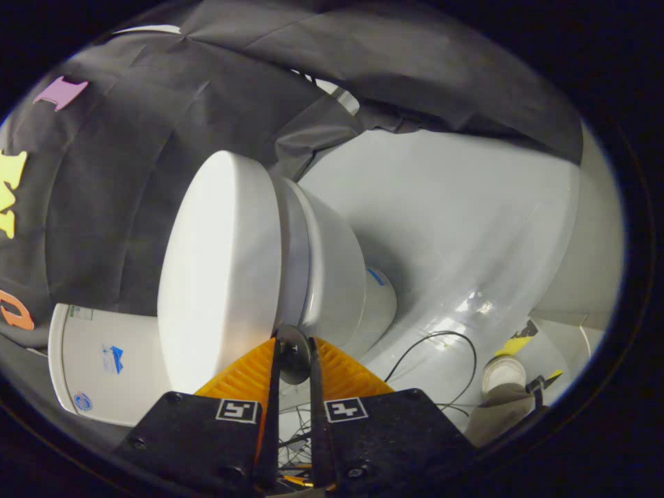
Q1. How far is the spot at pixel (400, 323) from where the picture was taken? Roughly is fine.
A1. Roughly 0.47 m from the viewpoint.

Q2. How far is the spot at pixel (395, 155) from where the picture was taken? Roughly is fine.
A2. Roughly 0.62 m from the viewpoint.

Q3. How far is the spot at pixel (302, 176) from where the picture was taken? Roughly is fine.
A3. Roughly 0.91 m from the viewpoint.

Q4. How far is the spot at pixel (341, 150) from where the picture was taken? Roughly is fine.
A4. Roughly 0.77 m from the viewpoint.

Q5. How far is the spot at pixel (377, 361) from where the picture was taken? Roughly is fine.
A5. Roughly 0.46 m from the viewpoint.

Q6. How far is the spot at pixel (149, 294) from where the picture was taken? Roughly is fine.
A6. Roughly 0.80 m from the viewpoint.

